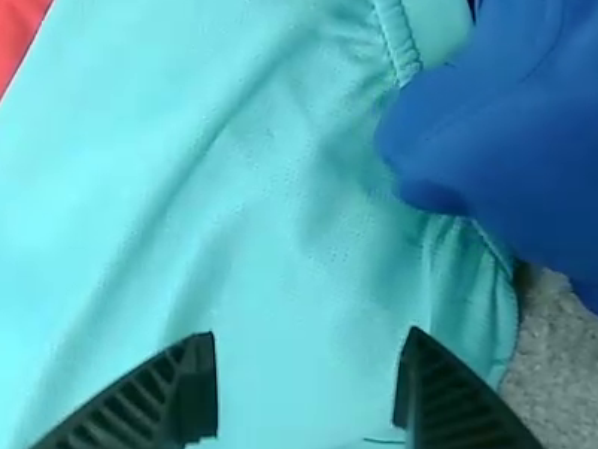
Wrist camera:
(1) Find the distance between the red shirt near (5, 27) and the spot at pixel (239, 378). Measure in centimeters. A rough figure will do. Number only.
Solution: 15
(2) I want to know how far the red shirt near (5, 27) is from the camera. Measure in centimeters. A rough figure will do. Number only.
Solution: 23
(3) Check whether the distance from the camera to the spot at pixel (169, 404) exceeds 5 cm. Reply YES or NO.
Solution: YES
